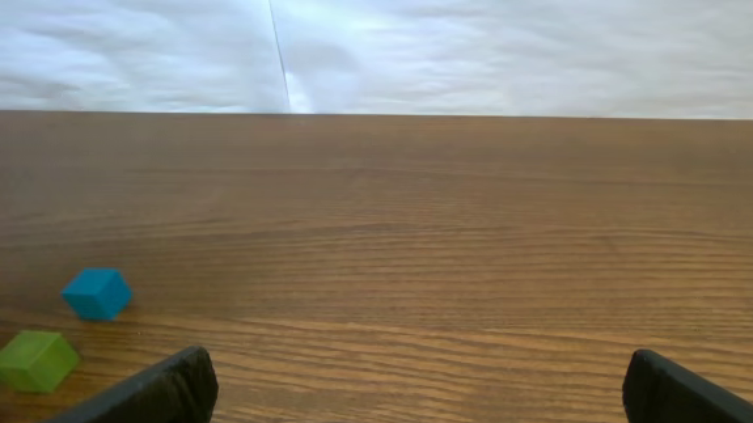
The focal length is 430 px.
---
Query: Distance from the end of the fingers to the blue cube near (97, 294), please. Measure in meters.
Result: 0.301
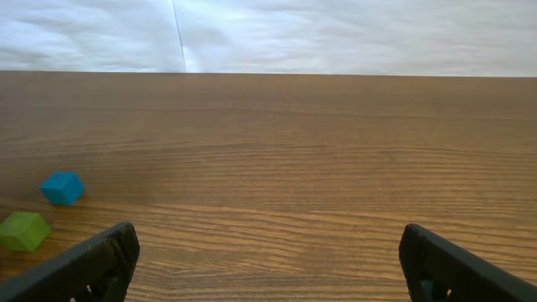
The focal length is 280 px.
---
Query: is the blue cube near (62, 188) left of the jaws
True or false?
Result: True
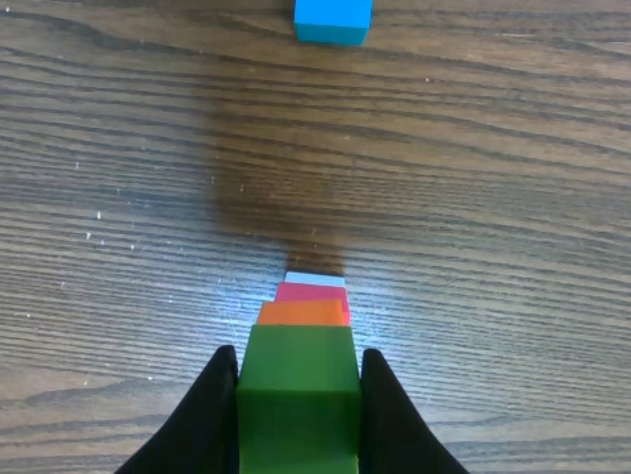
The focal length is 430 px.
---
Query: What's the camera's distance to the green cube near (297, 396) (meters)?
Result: 0.080
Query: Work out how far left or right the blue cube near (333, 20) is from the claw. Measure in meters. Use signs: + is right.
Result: 0.010
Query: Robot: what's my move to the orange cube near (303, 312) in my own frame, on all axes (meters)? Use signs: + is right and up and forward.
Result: 0.001, 0.002, 0.020
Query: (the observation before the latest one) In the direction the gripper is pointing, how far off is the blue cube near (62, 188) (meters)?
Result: 0.168
